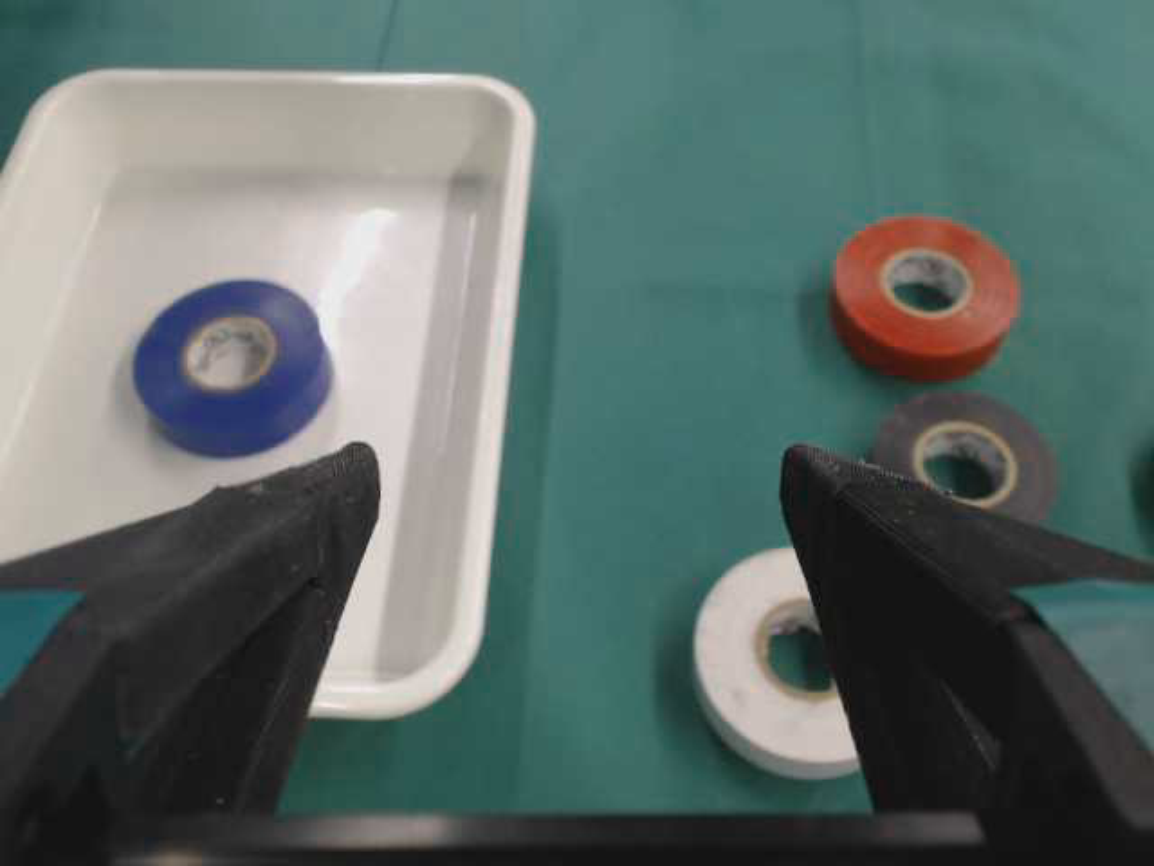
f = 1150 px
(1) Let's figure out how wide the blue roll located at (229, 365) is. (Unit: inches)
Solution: Around 2.9in across.
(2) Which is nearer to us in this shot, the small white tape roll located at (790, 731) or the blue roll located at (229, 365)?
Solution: The small white tape roll sits closer.
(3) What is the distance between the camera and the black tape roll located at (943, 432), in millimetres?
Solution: 435mm.
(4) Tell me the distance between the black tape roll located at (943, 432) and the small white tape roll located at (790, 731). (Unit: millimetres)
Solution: I get 135mm.
